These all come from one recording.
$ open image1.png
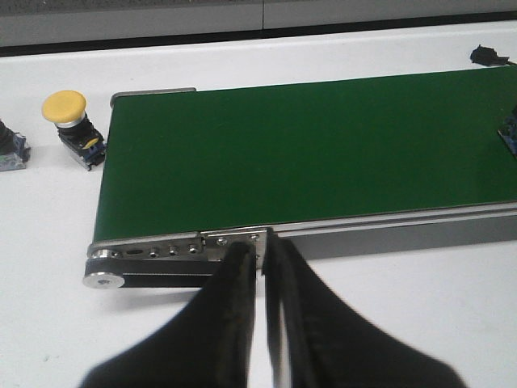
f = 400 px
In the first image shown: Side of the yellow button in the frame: left.
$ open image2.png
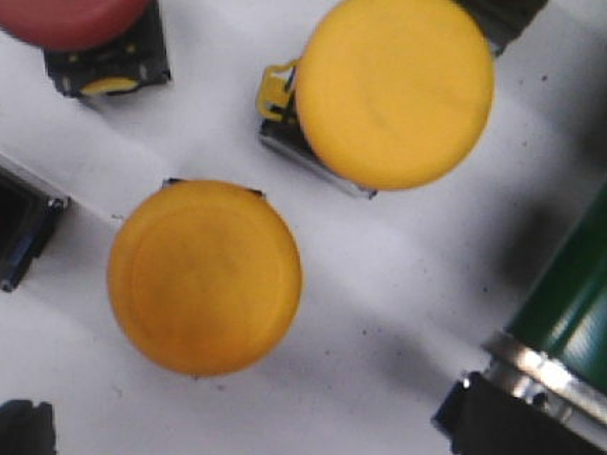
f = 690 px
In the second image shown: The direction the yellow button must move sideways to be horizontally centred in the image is right.
